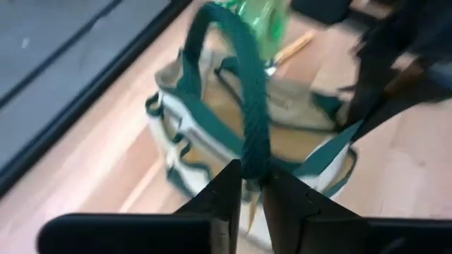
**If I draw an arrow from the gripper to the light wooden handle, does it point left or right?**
Right

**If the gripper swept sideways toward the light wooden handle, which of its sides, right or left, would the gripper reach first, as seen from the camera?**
Left

